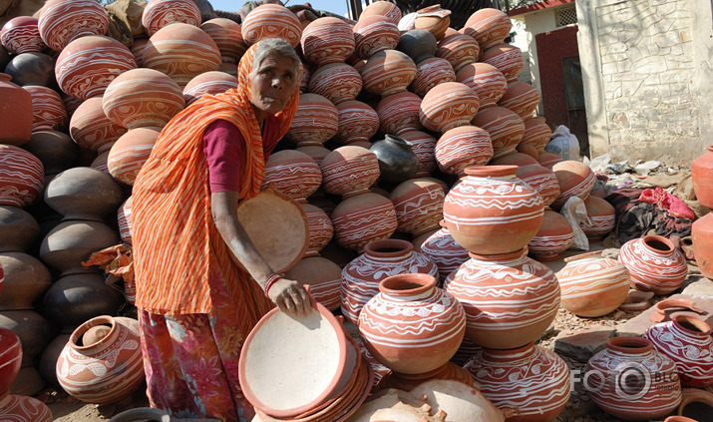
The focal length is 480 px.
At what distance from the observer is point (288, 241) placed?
2.26 meters

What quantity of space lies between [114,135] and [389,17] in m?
3.42

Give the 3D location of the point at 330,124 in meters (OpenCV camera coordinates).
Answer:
(-0.23, -0.78, 4.28)

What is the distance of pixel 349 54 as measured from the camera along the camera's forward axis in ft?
16.4

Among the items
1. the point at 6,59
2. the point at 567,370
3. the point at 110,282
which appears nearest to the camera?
the point at 567,370

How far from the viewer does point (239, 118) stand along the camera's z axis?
1840 mm

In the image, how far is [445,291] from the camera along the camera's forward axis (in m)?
2.11

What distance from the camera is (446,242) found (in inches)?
125

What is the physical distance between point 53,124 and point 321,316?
144 inches

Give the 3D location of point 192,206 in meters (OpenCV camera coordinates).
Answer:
(-0.65, -0.02, 1.90)

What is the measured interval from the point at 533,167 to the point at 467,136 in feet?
2.74

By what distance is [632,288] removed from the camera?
159 inches

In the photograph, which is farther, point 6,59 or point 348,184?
point 6,59

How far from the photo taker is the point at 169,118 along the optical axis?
12.1ft

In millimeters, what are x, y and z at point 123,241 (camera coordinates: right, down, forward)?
(-1685, 223, 3447)

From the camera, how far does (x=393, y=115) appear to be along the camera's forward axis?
480cm

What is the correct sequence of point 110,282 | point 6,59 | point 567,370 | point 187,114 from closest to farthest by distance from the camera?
point 187,114
point 567,370
point 110,282
point 6,59

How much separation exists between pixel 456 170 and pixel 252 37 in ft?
7.46

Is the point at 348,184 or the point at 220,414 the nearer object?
the point at 220,414

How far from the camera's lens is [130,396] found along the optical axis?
9.64ft

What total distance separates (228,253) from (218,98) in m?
0.64

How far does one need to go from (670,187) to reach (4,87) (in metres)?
7.40

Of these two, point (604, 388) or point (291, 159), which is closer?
point (604, 388)
